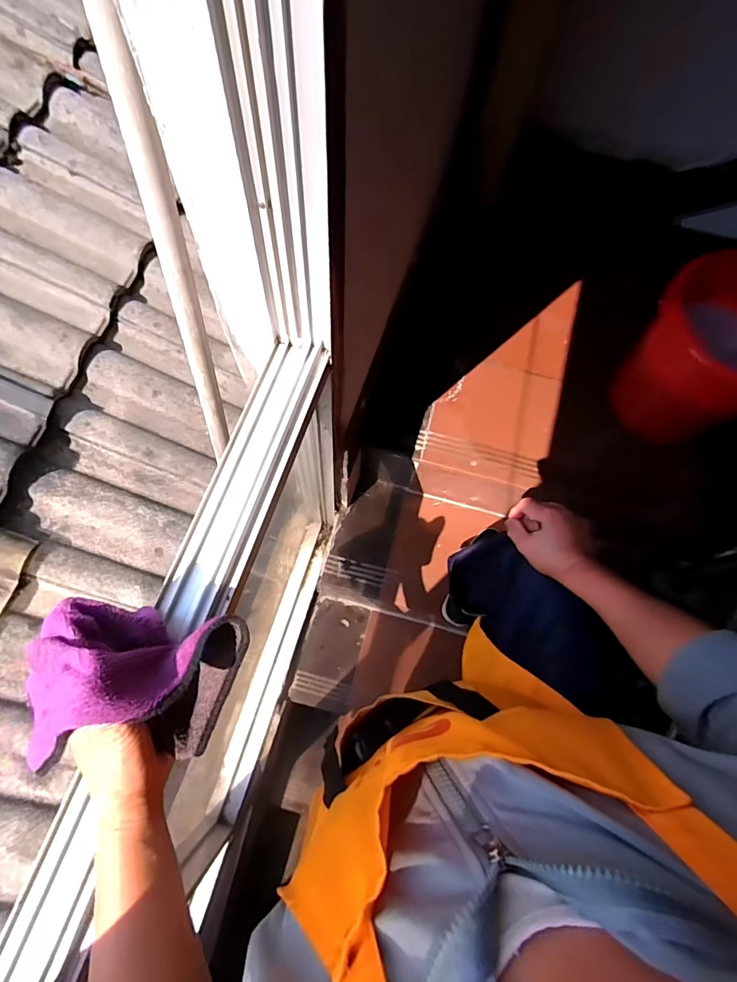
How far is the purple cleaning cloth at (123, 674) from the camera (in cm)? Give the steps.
Endpoints: (26, 652), (245, 652)
Physical size ≈ 16.5 cm
Apparent size = 245 - 26 = 219 px
Focal length ≈ 440 px
Distance = focal length * physical size / apparent size = 440 * 16.5 / 219 = 33.2 cm
